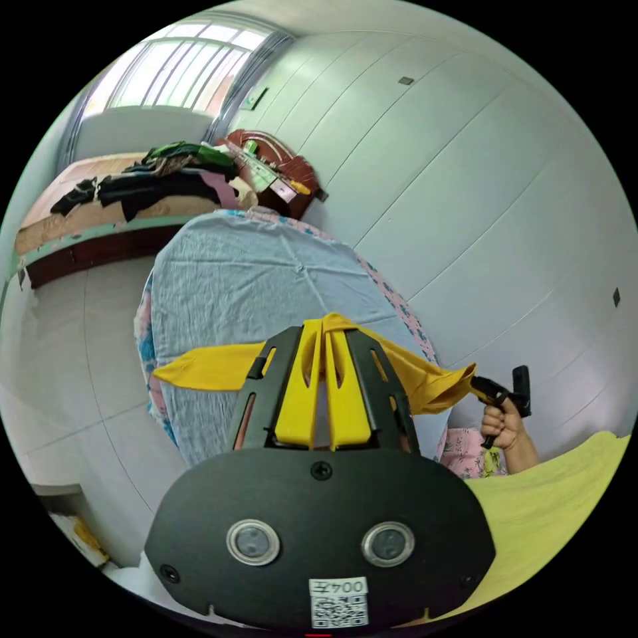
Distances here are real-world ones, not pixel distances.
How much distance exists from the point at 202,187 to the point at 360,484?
1.944 m

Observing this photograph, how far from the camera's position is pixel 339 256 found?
1.133 metres

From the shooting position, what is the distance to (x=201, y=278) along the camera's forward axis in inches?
18.40

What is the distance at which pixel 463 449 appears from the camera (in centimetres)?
99.4

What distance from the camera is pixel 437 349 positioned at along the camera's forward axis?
4.357 ft

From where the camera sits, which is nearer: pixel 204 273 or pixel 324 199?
pixel 204 273

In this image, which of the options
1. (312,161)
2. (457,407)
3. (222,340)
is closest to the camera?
(222,340)

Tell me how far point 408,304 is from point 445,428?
0.960m

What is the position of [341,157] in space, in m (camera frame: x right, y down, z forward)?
(0.194, -1.533, 1.310)

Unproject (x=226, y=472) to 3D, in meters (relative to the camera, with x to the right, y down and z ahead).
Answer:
(-0.030, 0.047, 0.044)

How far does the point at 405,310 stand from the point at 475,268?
61.1cm

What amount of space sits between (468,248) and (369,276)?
76.3 cm

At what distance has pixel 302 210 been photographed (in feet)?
5.496

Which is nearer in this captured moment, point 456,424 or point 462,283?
point 462,283

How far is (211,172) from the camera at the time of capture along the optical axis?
1141 millimetres

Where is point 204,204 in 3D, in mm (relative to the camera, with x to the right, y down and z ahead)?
(-1035, -1065, 1274)

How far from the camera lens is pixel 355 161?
1262 mm

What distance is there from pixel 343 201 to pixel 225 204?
1085mm

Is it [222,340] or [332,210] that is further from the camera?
[332,210]

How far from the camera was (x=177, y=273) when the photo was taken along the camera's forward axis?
42.5cm

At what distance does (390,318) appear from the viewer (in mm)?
1019

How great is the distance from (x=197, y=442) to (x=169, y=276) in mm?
420

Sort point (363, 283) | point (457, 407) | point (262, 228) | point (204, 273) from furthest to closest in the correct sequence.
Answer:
1. point (457, 407)
2. point (363, 283)
3. point (262, 228)
4. point (204, 273)
